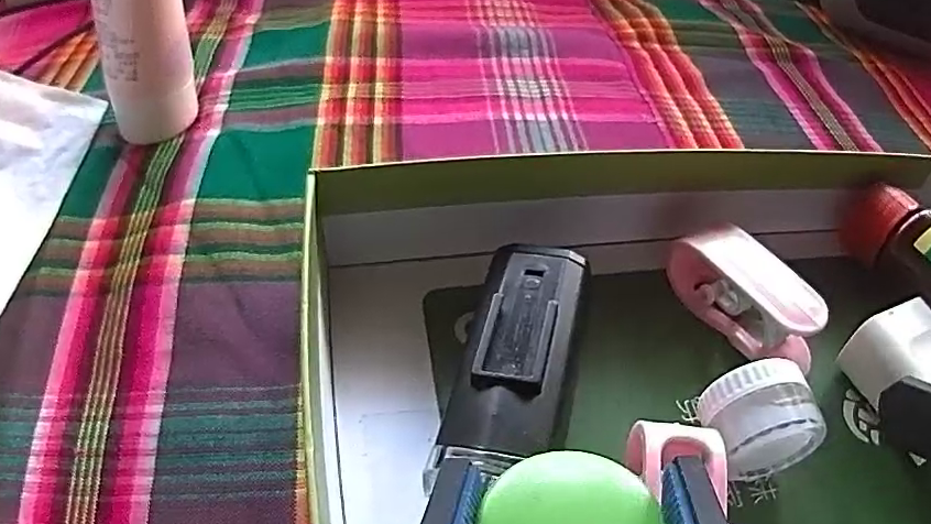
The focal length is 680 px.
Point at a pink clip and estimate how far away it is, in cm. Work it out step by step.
Pixel: (731, 282)
Endpoints: (720, 333), (779, 259)
Apparent size = sqrt((779 - 720)^2 + (333 - 259)^2) = 95 px
Physical size: about 2.6 cm
Distance from the camera = focal length * physical size / apparent size = 680 * 2.6 / 95 = 18.6 cm
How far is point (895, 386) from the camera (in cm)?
15.7
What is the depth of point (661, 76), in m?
0.279
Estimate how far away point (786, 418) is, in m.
0.144
